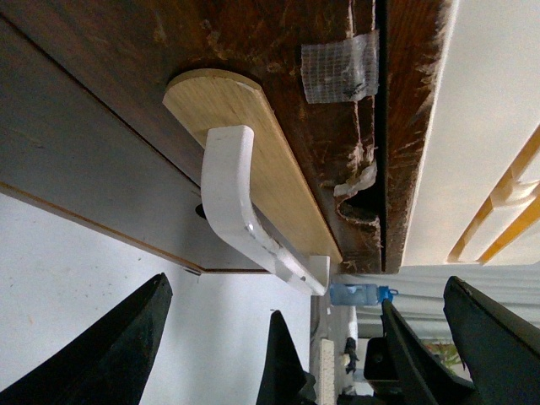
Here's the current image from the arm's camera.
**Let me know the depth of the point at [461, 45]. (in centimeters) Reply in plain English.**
From where the picture was taken, the point at [461, 45] is about 8 cm away.

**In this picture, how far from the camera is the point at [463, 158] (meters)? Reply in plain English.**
The point at [463, 158] sits 0.12 m from the camera.

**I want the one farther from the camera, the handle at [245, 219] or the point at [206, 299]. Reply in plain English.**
As for the handle at [245, 219] and the point at [206, 299], the farther away is the point at [206, 299].

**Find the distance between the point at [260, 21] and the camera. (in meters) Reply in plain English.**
The camera sees the point at [260, 21] at a depth of 0.07 m.

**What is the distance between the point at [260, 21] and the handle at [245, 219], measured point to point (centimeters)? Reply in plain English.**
The point at [260, 21] and the handle at [245, 219] are 5 cm apart.

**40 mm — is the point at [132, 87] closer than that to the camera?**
no

